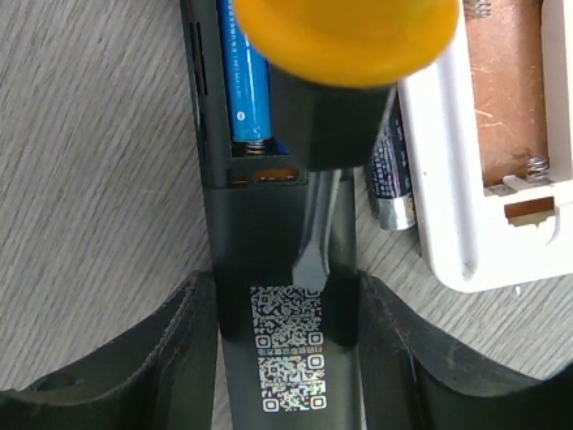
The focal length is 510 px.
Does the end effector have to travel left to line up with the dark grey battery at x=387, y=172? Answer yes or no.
No.
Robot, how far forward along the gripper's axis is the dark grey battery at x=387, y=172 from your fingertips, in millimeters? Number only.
14
